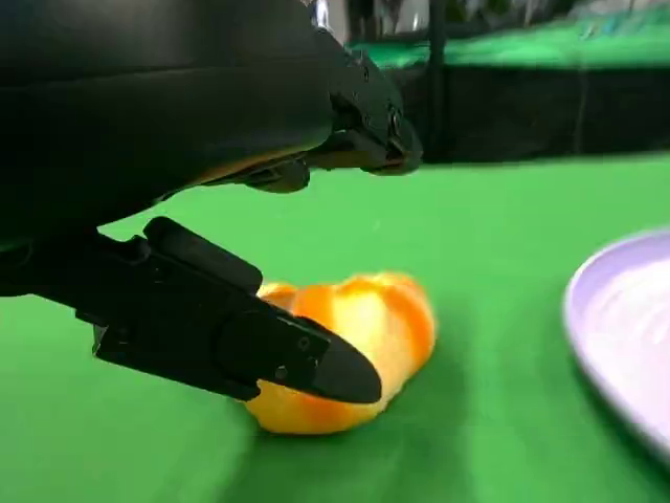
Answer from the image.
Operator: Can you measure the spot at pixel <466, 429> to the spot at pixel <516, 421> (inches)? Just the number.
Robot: 0.8
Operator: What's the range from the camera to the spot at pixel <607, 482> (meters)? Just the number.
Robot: 0.140
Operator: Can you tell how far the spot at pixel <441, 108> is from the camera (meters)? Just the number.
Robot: 0.723
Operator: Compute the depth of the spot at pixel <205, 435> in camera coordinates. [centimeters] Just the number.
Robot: 18.3
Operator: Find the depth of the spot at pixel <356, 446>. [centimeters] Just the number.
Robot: 16.7
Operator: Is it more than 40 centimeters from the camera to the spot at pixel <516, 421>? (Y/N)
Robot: N
